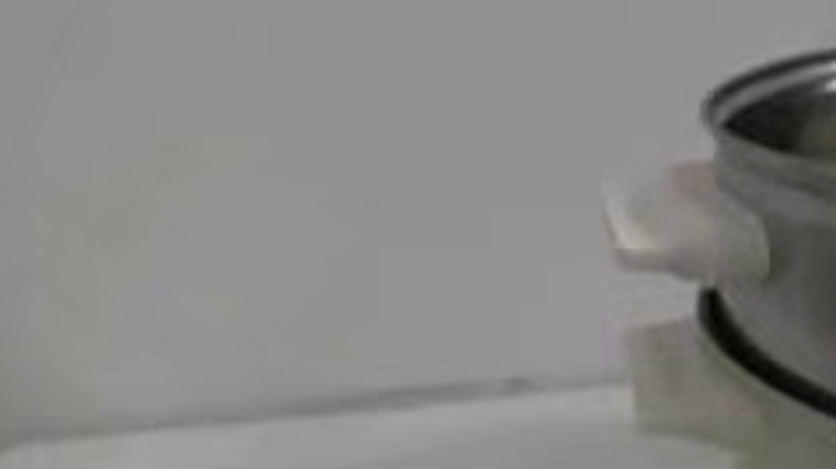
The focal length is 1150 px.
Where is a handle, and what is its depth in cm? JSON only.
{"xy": [683, 232], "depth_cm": 35.5}
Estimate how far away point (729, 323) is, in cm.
38.1
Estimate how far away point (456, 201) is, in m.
0.69
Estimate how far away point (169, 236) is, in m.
0.70
